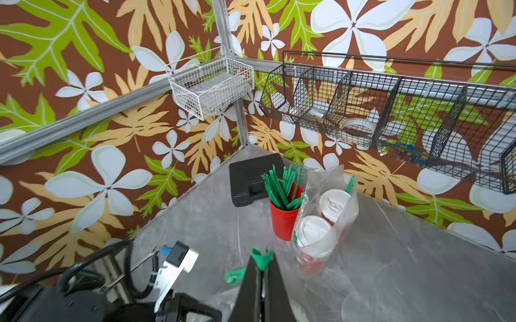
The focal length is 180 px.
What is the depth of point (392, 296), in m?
0.455
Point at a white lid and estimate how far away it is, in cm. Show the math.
Position in the image: (334, 199)
Opposite edges: (324, 216), (340, 189)
Size in the image = √((340 - 324)² + (216 - 189)²) = 31 px
True size ≈ 8.3 cm
Depth = focal length · true size / size in the image = 180 · 8.3 / 31 = 48.2 cm
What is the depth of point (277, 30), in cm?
58.0
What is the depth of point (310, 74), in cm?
56.4
